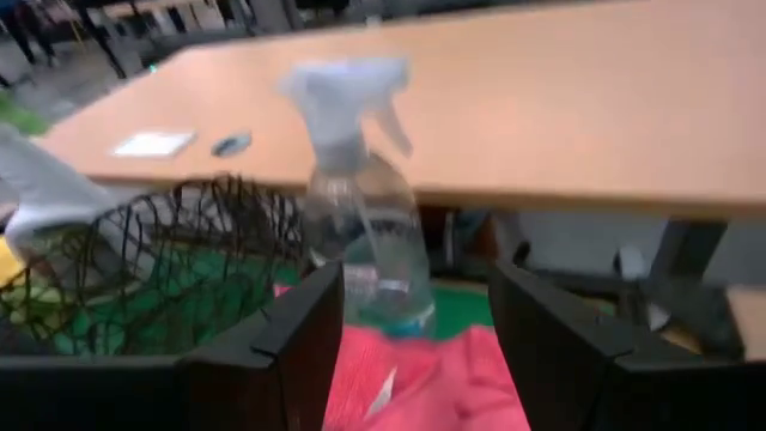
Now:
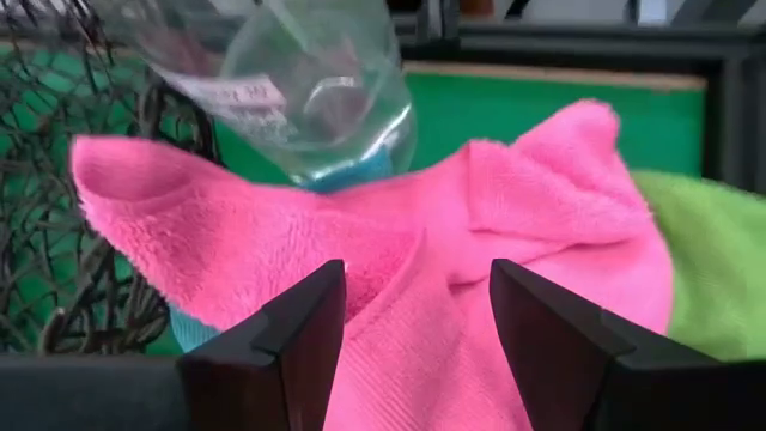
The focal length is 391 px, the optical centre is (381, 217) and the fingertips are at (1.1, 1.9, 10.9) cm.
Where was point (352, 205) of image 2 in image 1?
[401, 346]
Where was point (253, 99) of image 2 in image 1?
[363, 276]
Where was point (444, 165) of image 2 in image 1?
[454, 339]
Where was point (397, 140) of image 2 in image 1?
[427, 320]
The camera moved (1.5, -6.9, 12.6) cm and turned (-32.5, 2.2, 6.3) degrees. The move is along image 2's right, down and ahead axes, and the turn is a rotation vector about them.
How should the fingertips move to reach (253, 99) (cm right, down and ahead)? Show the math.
In image 1: (363, 276)
Lens distortion: small
Corrected for the turn = (363, 276) rotated by (32.5, -2.2, -6.3) degrees = (339, 47)
Disparity in x = 339 − 253 = 86 px
Pixels from centre = 339 − 381 = -42 px
Depth = (focal length × move right − pixels from centre × move ahead) / disparity = (391 × 1.5 − (-42) × 12.6) / 86 = (586.5 − (-529.2)) / 86 = 1115.7 / 86 = 13.0 cm
Right of the camera = (x − centre x) × depth / focal length = (253 − 381) × 13.0 / 391 = -4.3 cm
Down from the camera = (y − centre y) × depth / focal length = (99 − 217) × 13.0 / 391 = -3.9 cm
From the fingertips = (right, down, depth) − fingertips = (-4.3, -3.9, 13.0) − (1.1, 1.9, 10.9) = (-5.4, -5.8, 2.1) cm
Is that point where the fingertips would close? no
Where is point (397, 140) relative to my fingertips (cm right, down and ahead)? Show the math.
In image 1: (427, 320)
Lens distortion: small
Corrected for the turn = (427, 320) rotated by (32.5, -2.2, -6.3) degrees = (411, 87)
Disparity in y = 87 − 140 = -53 px
Pixels from centre = 87 − 217 = -130 px
Depth = (focal length × move down − pixels from centre × move ahead) / disparity = (391 × (-6.9) − (-130) × 12.6) / (-53) = (-2697.9 − (-1638)) / (-53) = -1059.9 / (-53) = 20.0 cm
Right of the camera = (x − centre x) × depth / focal length = (397 − 381) × 20.0 / 391 = 0.8 cm
Down from the camera = (y − centre y) × depth / focal length = (140 − 217) × 20.0 / 391 = -3.9 cm
From the fingertips = (right, down, depth) − fingertips = (0.8, -3.9, 20.0) − (1.1, 1.9, 10.9) = (-0.3, -5.8, 9.1) cm
Is that point where the fingertips would close? no
